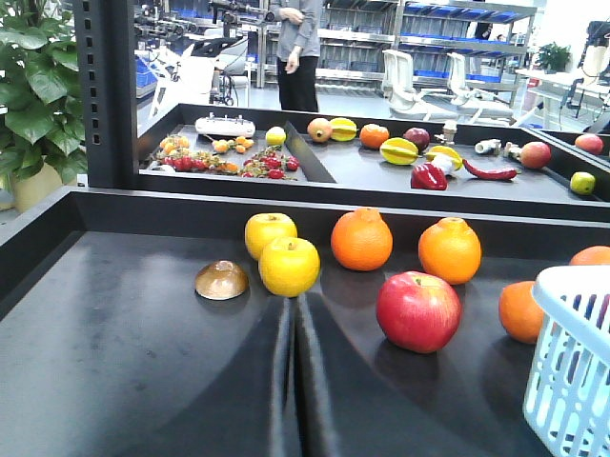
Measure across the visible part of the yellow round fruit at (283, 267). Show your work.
Real size ≈ 8.3 cm
Edges: (258, 267), (319, 267)
Size in pixels = 319 − 258 = 61 px
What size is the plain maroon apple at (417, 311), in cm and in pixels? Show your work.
Real size ≈ 9.3 cm
Edges: (378, 299), (459, 324)
Size in pixels = √((459 − 378)² + (324 − 299)²) = 85 px
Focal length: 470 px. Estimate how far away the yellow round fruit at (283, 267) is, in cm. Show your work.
Distance = focal length × real size / size in pixels = 470 × 8.3 / 61 = 64.0 cm
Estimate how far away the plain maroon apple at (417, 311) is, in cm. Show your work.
Distance = focal length × real size / size in pixels = 470 × 9.3 / 85 = 51.4 cm
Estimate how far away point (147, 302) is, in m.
0.604
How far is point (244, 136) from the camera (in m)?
1.387
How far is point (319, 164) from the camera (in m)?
1.137
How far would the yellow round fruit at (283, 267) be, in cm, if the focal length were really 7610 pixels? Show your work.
Distance = focal length × real size / size in pixels = 7610 × 8.3 / 61 = 1035.5 cm
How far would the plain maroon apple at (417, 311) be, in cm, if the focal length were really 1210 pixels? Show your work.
Distance = focal length × real size / size in pixels = 1210 × 9.3 / 85 = 132.4 cm
